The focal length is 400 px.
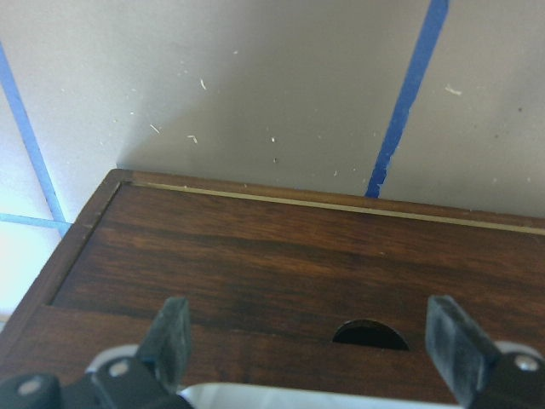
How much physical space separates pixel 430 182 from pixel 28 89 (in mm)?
262

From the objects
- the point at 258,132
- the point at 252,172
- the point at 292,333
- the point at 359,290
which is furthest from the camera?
the point at 252,172

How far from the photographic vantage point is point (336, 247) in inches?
9.53

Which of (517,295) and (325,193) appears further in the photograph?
(325,193)

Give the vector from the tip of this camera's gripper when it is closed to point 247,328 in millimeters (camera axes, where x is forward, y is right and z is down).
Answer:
(37, -27, 23)

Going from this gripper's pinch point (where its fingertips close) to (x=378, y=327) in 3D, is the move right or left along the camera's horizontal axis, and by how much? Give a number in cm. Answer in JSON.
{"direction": "right", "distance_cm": 3.9}

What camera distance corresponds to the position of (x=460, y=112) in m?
0.23

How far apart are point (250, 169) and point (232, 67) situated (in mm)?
71

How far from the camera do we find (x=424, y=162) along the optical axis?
252 mm

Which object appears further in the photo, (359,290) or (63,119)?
(63,119)

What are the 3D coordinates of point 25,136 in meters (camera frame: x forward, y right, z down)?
(0.270, -0.172, -0.045)

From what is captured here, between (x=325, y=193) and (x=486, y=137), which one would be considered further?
(x=325, y=193)

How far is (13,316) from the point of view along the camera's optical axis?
18.9cm

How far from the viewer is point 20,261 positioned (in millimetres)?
369

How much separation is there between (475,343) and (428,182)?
170 mm

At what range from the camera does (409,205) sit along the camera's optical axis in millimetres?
269

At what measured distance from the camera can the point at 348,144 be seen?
0.25 meters

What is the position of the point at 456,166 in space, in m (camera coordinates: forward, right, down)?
(0.252, 0.113, -0.023)

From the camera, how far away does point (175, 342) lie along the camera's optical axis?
12.8 cm

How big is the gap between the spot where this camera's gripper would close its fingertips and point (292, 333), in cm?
4.5

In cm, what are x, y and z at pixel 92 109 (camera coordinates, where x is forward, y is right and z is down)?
(25.0, -11.7, -5.9)

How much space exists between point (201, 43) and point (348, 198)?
0.13 meters

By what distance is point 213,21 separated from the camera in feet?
0.68

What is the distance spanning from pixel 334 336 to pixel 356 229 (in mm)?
78

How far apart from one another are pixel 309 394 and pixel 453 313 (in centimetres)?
9.0

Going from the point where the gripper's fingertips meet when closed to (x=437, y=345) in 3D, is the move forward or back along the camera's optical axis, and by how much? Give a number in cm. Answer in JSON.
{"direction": "back", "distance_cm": 2.5}

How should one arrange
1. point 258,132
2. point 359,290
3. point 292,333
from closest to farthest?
1. point 292,333
2. point 359,290
3. point 258,132
